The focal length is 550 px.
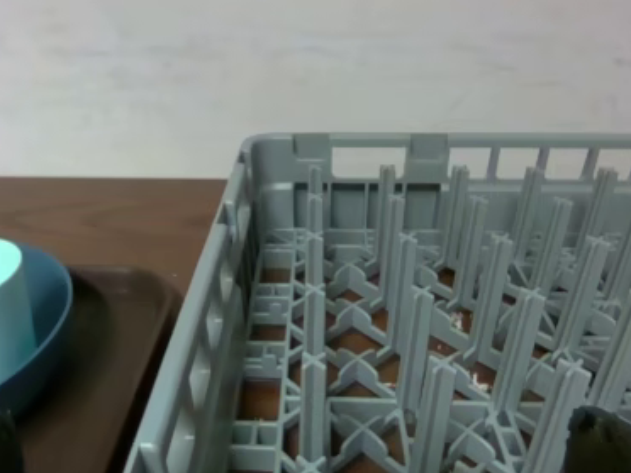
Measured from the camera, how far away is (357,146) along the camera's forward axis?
45.1 centimetres

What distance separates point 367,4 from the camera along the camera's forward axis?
1.753 feet

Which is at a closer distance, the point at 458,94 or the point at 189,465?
the point at 189,465

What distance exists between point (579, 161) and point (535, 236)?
0.192 metres

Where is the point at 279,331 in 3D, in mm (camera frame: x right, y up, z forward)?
(-26, -67, 386)

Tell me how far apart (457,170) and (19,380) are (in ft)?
1.125

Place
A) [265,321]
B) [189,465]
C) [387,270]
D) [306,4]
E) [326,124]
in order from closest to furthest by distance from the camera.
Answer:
[189,465], [265,321], [387,270], [306,4], [326,124]

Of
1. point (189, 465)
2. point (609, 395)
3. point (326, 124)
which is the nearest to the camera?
point (189, 465)

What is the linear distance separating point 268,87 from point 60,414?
38.1cm

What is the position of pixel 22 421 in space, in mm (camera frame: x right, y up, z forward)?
(-172, -109, 309)

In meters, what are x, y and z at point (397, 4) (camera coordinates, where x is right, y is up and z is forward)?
(0.077, 0.220, 0.534)

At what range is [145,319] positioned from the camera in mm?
398

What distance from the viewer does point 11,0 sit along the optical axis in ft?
1.758

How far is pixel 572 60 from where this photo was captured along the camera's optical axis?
0.556 metres

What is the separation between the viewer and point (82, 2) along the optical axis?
21.11 inches

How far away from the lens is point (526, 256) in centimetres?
44.5

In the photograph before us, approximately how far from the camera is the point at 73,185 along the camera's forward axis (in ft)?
1.988

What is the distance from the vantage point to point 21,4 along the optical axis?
0.537 m

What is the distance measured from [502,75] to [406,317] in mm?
330

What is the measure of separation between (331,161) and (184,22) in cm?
22.5

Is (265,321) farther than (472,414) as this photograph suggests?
Yes

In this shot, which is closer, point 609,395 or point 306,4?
point 609,395

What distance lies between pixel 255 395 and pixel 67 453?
11.1 cm
